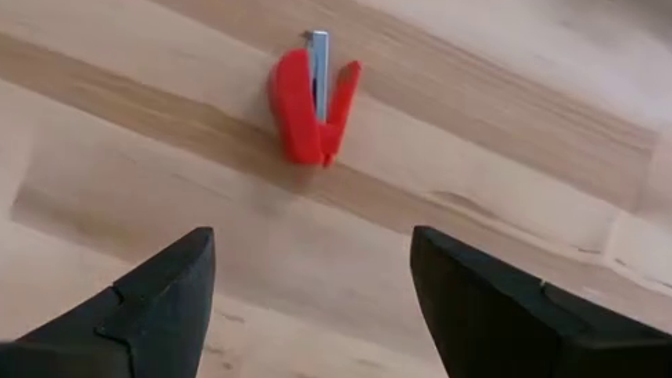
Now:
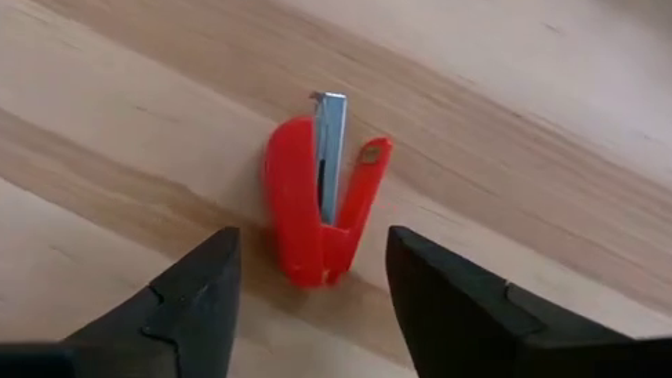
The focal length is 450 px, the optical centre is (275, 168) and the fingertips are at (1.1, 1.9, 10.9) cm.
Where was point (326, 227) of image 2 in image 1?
[320, 124]
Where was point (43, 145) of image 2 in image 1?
[105, 82]
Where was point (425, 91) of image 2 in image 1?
[383, 29]
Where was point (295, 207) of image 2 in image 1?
[298, 113]
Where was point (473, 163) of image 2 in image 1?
[420, 79]
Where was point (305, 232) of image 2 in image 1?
[306, 128]
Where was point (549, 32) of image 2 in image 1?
out of view
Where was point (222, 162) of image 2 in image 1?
[240, 87]
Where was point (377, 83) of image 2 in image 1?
[348, 25]
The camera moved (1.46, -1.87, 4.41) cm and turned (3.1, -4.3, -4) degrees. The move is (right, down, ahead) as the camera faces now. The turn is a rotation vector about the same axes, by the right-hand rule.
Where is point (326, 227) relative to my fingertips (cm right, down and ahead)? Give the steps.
In image 1: (320, 124)
Lens distortion: small
With the camera's turn undone = (320, 124) rotated by (-3.1, 4.3, 4) degrees = (356, 153)
Parallax in y = 153 - 227 = -74 px
Pixels from centre = 153 - 168 = -15 px
Depth = (focal length × move down - pixels from centre × move ahead) / parallax = (450 × (-1.87) - (-15) × 4.41) / (-74) = (-841.5 - (-66.15)) / (-74) = -775.35 / (-74) = 10.5 cm
Right of the camera = (x - centre x) × depth / focal length = (326 - 275) × 10.5 / 450 = 1.2 cm
Down from the camera = (y - centre y) × depth / focal length = (227 - 168) × 10.5 / 450 = 1.4 cm
Offset = (right, down, depth) - fingertips = (1.2, 1.4, 10.5) - (1.1, 1.9, 10.9) = (0.1, -0.5, -0.4) cm
Between the fingers? yes
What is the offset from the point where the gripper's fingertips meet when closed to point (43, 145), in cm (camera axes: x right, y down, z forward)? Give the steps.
In image 1: (105, 82)
Lens distortion: small
With the camera's turn undone = (105, 82) rotated by (-3.1, 4.3, 4) degrees = (149, 99)
Parallax in x = 149 - 43 = 106 px
Pixels from centre = 149 - 275 = -126 px
Depth = (focal length × move right - pixels from centre × move ahead) / parallax = (450 × 1.46 - (-126) × 4.41) / 106 = (657 - (-555.66)) / 106 = 1212.66 / 106 = 11.4 cm
Right of the camera = (x - centre x) × depth / focal length = (43 - 275) × 11.4 / 450 = -5.9 cm
Down from the camera = (y - centre y) × depth / focal length = (145 - 168) × 11.4 / 450 = -0.6 cm
Offset = (right, down, depth) - fingertips = (-5.9, -0.6, 11.4) - (1.1, 1.9, 10.9) = (-7.0, -2.5, 0.5) cm
Between the fingers? no
